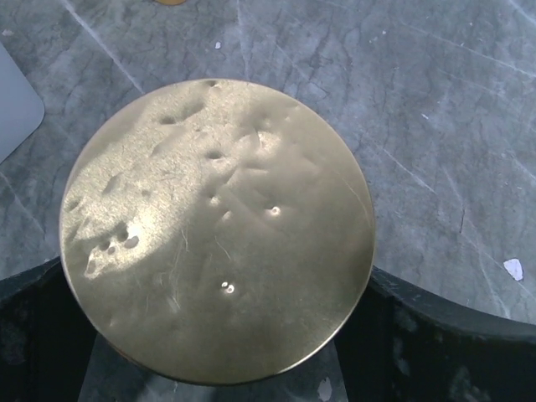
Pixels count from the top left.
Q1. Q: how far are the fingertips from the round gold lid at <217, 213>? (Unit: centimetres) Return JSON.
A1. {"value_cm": 6.0}

